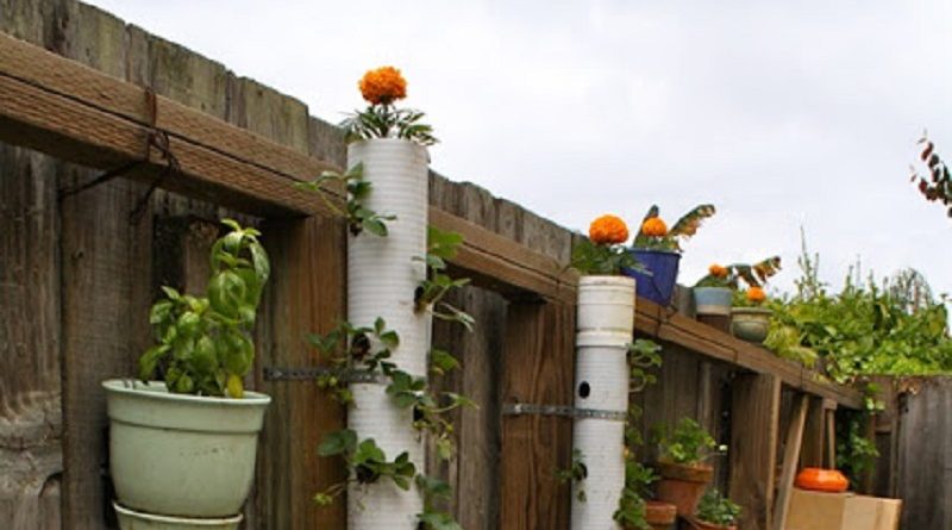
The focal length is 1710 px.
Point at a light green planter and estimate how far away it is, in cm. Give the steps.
Pixel: (181, 449)
Edge pixels: (110, 432), (254, 465)
Size in pixels = √((254 - 110)² + (465 - 432)²) = 148 px
True size ≈ 20.4 cm
Distance from the camera = focal length × true size / size in pixels = 1710 × 20.4 / 148 = 235.7 cm
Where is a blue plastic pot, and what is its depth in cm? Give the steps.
Pixel: (657, 276)
Edge pixels: (655, 250), (657, 303)
Size in pixels = √((657 - 655)² + (303 - 250)²) = 53 px
True size ≈ 12.6 cm
Distance from the camera = focal length × true size / size in pixels = 1710 × 12.6 / 53 = 406.5 cm
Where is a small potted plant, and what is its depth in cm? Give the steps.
Pixel: (193, 399)
Edge pixels: (160, 525), (238, 225)
Size in pixels = √((238 - 160)² + (525 - 225)²) = 310 px
True size ≈ 43.3 cm
Distance from the camera = focal length × true size / size in pixels = 1710 × 43.3 / 310 = 238.8 cm
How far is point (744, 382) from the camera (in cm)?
501.6
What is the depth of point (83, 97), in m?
2.351
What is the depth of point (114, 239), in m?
2.494
